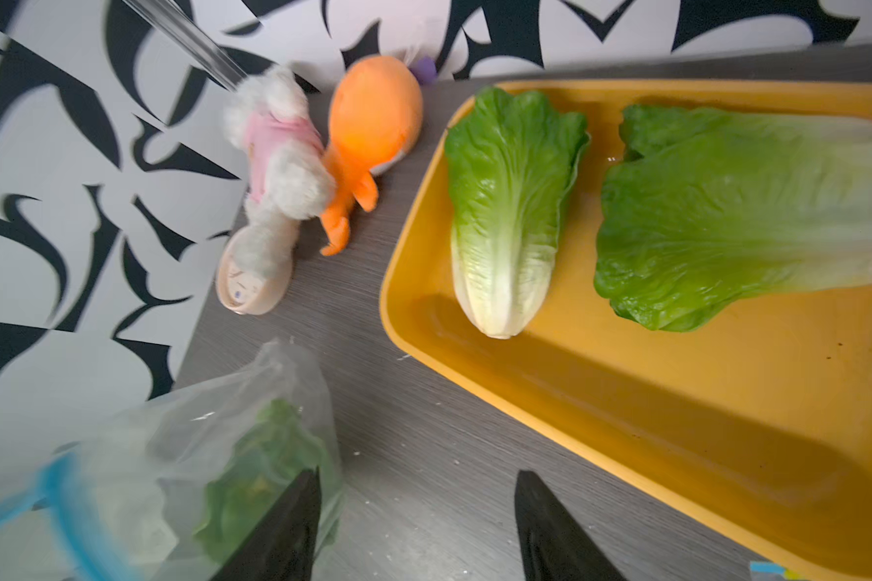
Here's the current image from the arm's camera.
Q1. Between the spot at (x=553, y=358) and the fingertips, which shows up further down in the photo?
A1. the fingertips

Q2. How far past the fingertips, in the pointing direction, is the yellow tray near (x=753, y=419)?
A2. 10.4 cm

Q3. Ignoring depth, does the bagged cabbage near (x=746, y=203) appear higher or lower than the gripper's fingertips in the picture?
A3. higher

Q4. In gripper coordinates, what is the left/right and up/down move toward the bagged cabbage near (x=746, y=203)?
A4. right: 17.7 cm / up: 5.0 cm

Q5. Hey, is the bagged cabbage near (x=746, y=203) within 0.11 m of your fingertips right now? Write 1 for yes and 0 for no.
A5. 0

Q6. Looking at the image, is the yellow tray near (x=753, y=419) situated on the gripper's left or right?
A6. right

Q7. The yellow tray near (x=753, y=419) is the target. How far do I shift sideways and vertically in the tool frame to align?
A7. right: 22.0 cm / down: 8.0 cm

